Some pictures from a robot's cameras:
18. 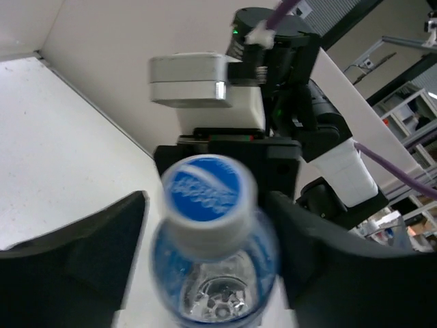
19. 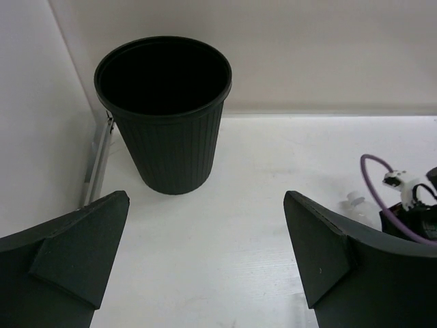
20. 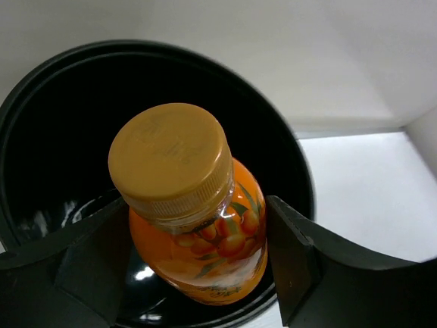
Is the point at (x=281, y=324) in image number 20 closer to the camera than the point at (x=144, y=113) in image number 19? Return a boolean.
true
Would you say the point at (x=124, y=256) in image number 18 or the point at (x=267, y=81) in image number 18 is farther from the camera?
the point at (x=267, y=81) in image number 18
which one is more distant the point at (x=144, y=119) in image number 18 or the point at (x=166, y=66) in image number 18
the point at (x=144, y=119) in image number 18
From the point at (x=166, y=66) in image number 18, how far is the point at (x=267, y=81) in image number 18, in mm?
104 millimetres
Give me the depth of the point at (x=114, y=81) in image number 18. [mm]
784 millimetres
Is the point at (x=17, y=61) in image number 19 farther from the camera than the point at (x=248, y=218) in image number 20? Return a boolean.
true
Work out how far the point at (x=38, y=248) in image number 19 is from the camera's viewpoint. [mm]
73 millimetres
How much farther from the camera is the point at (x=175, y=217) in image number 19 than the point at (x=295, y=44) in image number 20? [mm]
138 millimetres
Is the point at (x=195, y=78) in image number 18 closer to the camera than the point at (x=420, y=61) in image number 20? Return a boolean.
true
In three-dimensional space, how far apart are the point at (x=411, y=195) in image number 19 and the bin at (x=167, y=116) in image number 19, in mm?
450 millimetres
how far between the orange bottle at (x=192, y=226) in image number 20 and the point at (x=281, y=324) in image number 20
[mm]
442 millimetres
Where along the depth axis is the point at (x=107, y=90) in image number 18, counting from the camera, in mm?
802 millimetres
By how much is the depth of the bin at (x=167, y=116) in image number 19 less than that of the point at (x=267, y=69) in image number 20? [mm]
94 millimetres
